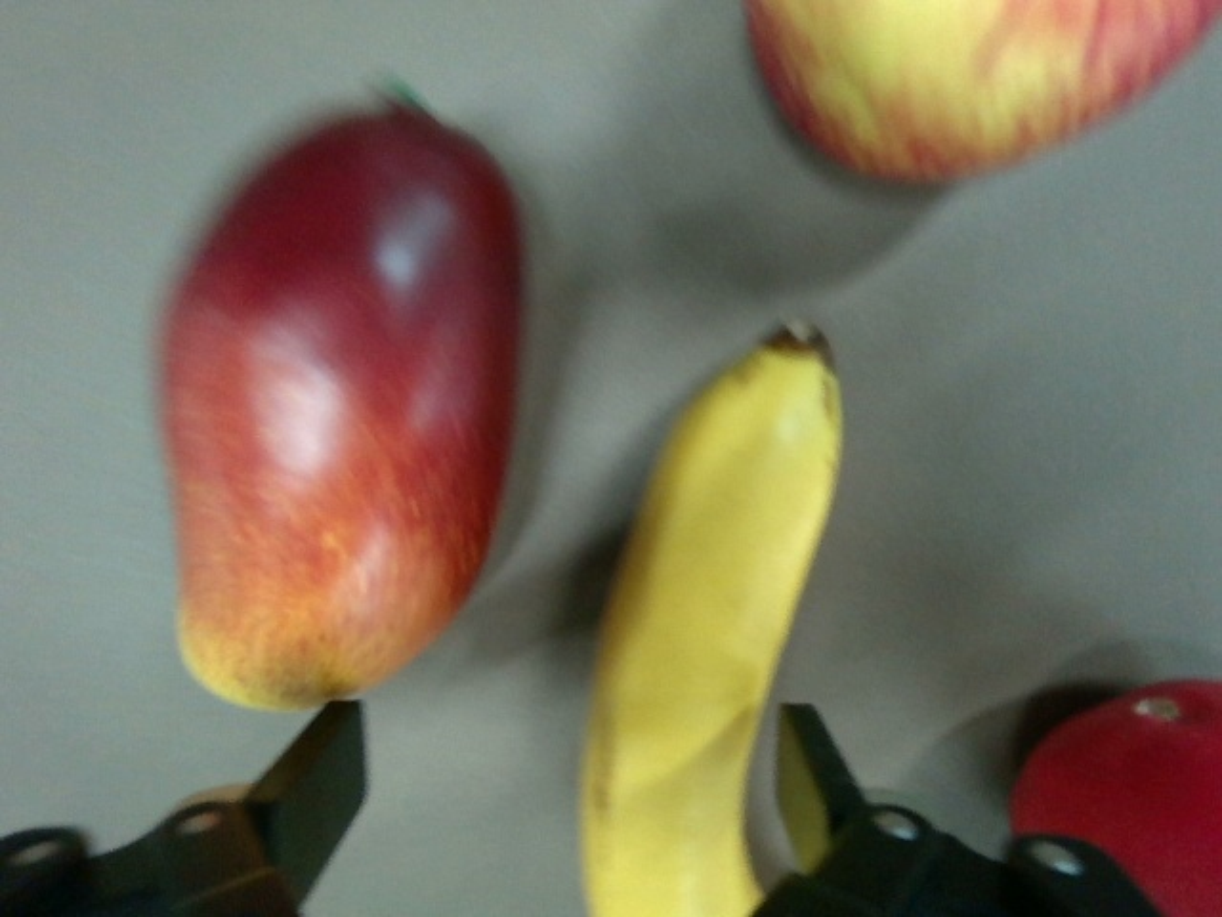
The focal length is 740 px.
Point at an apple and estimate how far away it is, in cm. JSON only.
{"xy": [913, 90], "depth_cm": 11.5}
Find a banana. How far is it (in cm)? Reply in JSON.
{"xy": [728, 530], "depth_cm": 15.0}
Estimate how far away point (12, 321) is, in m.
0.17
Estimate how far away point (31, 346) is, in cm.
17.5
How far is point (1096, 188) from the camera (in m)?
0.17
